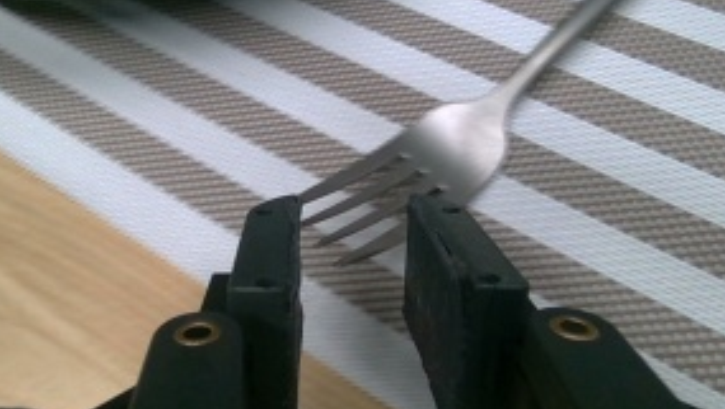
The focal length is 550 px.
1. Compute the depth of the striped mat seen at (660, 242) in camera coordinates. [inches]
5.0
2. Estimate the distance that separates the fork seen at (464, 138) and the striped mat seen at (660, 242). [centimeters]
4.8
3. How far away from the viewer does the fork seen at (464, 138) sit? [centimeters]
13.9
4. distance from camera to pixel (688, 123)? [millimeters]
138
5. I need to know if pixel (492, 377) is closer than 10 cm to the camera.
yes
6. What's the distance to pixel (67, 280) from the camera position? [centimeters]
12.9
